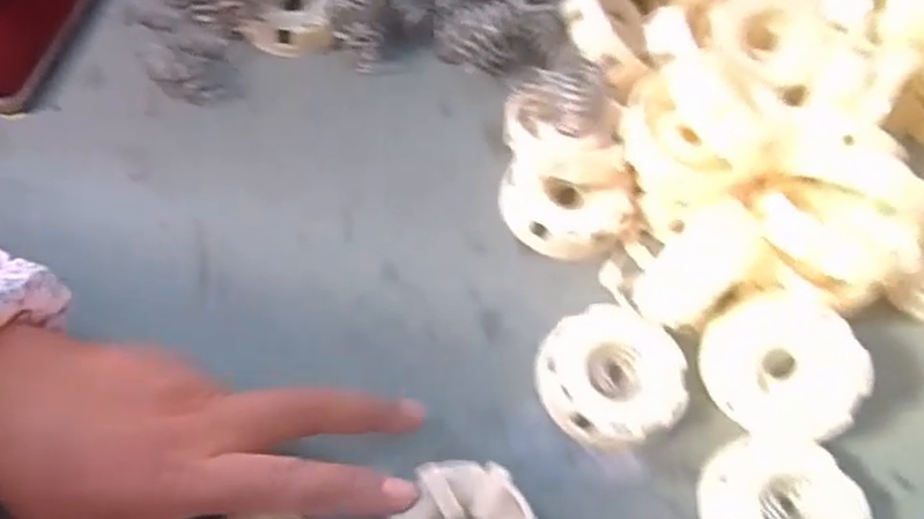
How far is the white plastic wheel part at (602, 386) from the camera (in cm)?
38.6
